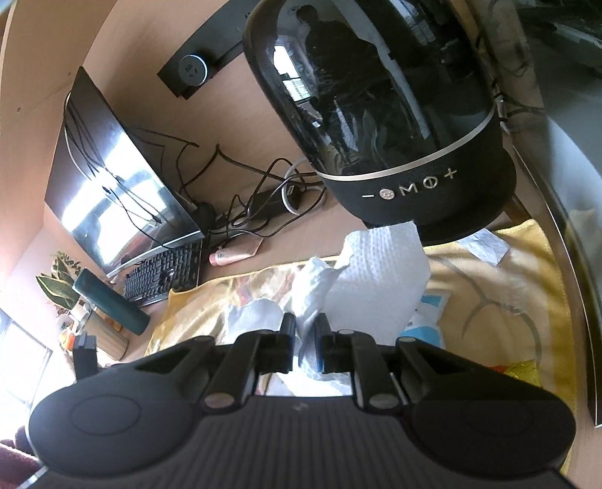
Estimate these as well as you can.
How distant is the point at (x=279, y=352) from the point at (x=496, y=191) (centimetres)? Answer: 24 centimetres
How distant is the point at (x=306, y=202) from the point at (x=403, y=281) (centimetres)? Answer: 41 centimetres
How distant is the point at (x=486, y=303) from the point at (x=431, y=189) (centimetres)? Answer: 13 centimetres
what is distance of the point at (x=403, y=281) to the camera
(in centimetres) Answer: 14 centimetres
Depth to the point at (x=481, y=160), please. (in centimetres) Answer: 18 centimetres
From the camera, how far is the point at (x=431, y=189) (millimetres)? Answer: 195 millimetres
